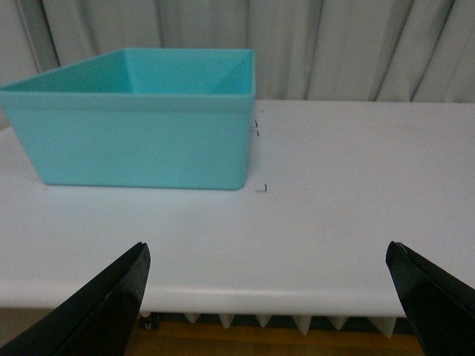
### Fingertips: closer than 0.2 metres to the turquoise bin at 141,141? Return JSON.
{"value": false}

